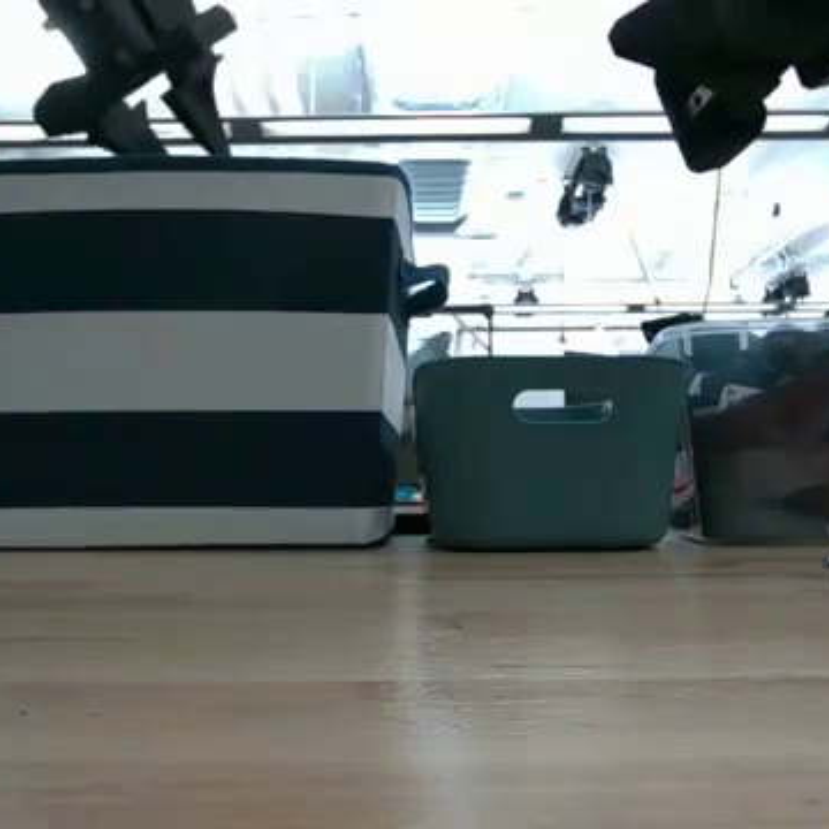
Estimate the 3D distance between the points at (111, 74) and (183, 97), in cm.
8.5
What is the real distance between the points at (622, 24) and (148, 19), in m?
0.411
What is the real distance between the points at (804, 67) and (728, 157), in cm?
5.4
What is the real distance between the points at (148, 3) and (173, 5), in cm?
3.0
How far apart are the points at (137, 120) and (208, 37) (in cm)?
13.2
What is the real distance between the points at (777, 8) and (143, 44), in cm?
44.1
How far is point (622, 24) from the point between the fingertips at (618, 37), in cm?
0.6
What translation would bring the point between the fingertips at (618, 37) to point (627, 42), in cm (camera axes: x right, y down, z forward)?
0.2, 0.4, -0.5
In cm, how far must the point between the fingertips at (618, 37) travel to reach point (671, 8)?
2.1
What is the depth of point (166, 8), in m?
0.569
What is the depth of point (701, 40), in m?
0.280
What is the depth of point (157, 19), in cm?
55.5
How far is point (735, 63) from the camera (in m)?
0.301
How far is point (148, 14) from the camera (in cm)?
55.0
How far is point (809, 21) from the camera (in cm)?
27.1
